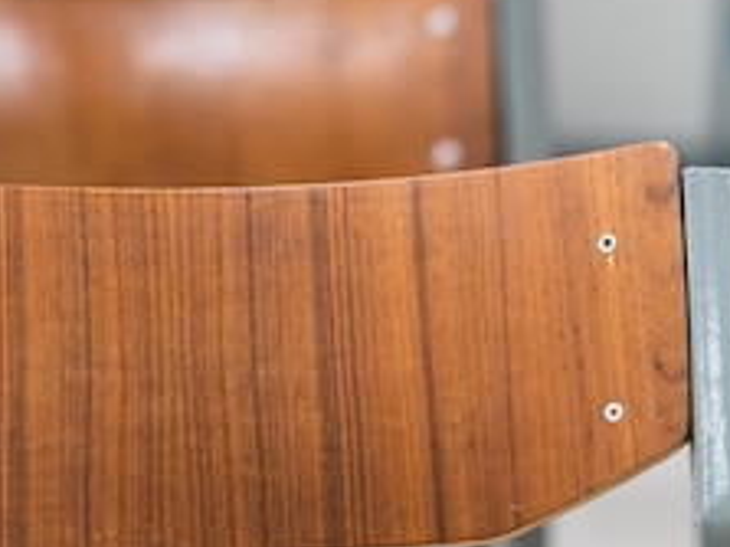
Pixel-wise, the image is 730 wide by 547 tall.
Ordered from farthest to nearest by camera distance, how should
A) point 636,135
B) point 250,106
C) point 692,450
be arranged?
point 636,135
point 250,106
point 692,450

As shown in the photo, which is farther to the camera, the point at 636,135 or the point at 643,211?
the point at 636,135

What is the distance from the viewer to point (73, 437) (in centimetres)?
246

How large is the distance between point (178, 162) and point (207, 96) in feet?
0.18

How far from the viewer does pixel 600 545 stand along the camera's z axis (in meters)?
6.59

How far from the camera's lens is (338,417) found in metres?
2.48

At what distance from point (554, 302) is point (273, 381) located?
0.14 m

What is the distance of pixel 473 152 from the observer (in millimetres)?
3717

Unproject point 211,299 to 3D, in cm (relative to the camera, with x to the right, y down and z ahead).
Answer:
(-7, 1, 245)

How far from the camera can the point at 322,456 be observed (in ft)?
8.16

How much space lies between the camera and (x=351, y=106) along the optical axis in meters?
3.68

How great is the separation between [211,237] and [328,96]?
123 centimetres

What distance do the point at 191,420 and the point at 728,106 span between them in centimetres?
517

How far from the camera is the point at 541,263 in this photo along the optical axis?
8.11ft

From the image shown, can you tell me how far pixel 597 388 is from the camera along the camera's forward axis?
2.46 meters

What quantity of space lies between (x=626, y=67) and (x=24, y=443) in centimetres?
754

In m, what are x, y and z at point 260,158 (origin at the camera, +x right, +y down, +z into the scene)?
(-0.07, -0.08, 3.70)

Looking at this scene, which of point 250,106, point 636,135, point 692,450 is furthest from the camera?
point 636,135

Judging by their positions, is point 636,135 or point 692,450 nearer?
point 692,450

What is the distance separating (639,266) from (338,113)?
127 centimetres

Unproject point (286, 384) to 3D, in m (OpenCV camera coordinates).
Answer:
(-0.04, 0.05, 2.48)

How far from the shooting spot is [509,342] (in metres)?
2.48

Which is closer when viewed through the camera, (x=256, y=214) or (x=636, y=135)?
(x=256, y=214)
